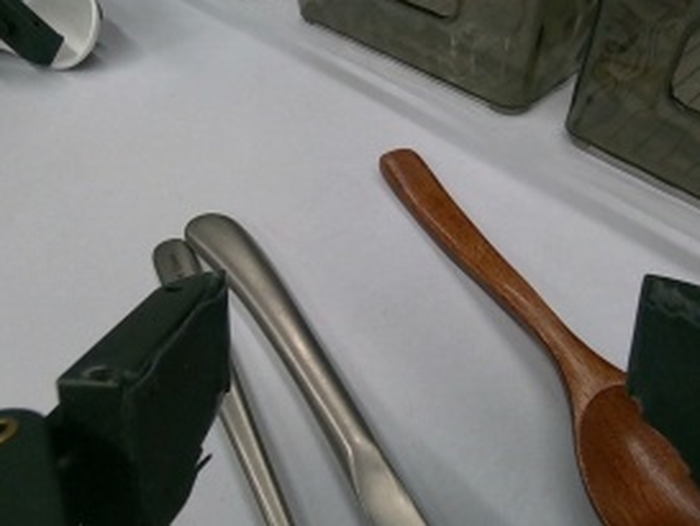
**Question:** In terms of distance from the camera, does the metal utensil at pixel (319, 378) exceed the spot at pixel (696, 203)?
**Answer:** No

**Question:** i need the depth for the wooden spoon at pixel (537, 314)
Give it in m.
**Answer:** 0.158 m

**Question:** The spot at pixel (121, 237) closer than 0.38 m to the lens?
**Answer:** Yes

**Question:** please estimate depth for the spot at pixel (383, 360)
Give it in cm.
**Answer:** 16.1 cm

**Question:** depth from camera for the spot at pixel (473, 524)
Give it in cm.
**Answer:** 12.9 cm

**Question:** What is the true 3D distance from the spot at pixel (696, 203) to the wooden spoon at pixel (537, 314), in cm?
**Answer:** 8.6 cm

